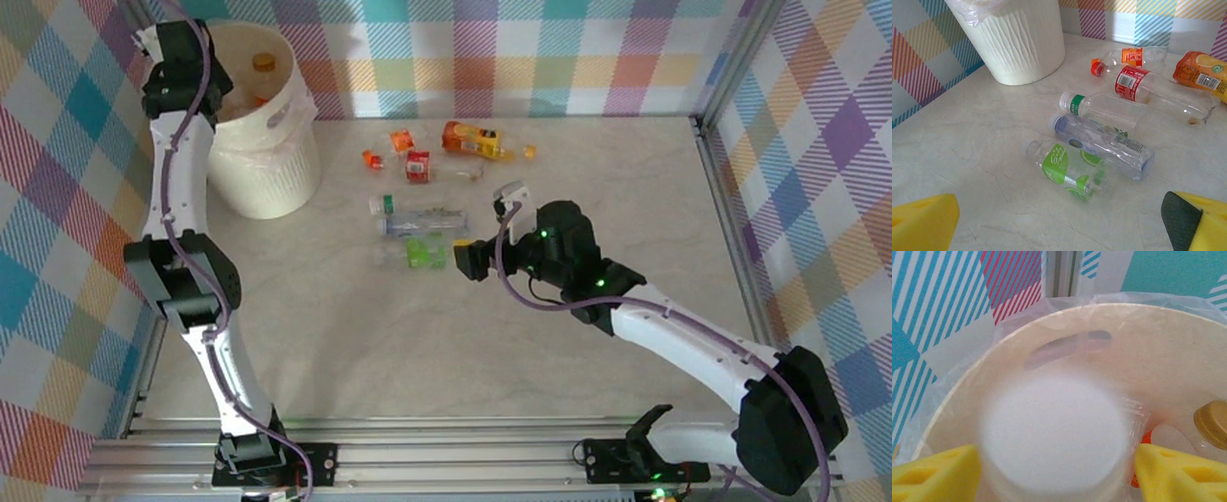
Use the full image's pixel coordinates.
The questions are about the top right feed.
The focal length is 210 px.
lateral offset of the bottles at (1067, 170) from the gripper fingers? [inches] Around 0.5 in right.
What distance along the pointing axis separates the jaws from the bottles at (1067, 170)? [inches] About 6.2 in along the axis.
